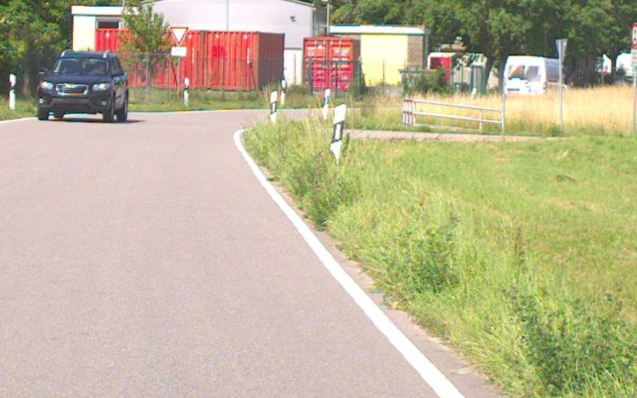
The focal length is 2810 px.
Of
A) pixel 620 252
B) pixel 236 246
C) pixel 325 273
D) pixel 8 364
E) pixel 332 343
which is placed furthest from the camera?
pixel 620 252

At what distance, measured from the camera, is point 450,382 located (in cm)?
1373

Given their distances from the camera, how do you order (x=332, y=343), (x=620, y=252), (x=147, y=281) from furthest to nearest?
(x=620, y=252) > (x=147, y=281) > (x=332, y=343)

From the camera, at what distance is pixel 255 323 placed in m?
16.3

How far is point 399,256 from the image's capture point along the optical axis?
20871mm

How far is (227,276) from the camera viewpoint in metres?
19.7

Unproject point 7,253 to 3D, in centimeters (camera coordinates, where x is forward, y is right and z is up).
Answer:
(2128, -236, -41)

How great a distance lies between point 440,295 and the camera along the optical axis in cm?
1752

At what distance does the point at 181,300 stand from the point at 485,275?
7.15 ft

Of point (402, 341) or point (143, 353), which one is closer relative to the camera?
point (143, 353)

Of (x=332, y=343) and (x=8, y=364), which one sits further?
(x=332, y=343)

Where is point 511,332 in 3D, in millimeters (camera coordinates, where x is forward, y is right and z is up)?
(14230, 971, -670)

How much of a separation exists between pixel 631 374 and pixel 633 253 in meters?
21.7

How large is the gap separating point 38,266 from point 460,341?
4.85m

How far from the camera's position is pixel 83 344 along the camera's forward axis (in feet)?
48.6

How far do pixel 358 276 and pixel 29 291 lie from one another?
118 inches

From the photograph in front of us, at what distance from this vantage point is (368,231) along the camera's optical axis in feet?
77.4

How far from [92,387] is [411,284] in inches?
255

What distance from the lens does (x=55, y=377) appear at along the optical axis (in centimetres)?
1324

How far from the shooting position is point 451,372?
559 inches

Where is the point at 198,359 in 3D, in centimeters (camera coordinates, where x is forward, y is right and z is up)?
(1438, -62, -81)

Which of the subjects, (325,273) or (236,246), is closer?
(325,273)

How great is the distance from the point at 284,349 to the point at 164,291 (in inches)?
138
